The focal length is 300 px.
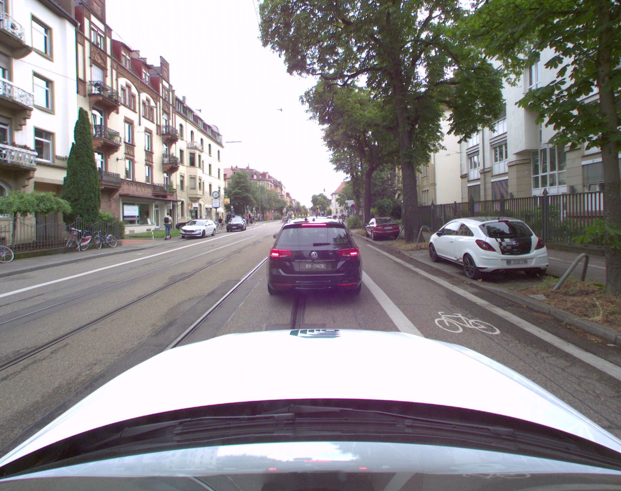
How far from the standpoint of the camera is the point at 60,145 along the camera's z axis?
20.5 metres

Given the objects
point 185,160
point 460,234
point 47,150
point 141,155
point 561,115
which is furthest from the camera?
point 185,160

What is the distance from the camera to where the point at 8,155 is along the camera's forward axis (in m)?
15.6

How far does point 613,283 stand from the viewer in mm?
5704

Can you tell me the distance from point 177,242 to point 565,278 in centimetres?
2118

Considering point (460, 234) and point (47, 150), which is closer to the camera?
point (460, 234)

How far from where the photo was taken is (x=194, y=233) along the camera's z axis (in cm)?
2386

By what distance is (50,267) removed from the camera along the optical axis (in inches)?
419

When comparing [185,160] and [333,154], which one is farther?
[185,160]

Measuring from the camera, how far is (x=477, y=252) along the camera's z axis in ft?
23.6

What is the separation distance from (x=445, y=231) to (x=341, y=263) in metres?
5.48

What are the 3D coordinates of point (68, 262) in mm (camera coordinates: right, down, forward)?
(-9073, 596, 11521)

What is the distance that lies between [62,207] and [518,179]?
90.7ft

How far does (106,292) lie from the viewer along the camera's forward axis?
6.59m

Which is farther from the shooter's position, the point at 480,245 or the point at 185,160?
the point at 185,160

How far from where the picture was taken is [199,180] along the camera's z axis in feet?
142

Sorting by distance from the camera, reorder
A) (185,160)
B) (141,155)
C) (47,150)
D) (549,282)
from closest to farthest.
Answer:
1. (549,282)
2. (47,150)
3. (141,155)
4. (185,160)

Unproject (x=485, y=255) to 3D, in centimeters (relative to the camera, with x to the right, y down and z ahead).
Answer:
(405, 22, 707)

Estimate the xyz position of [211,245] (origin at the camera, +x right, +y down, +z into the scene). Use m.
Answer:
(-5.74, -0.09, 17.76)

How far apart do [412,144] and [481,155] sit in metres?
14.9

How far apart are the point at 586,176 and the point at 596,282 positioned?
603 inches

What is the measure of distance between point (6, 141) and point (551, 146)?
2471 cm

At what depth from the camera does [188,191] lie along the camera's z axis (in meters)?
41.7
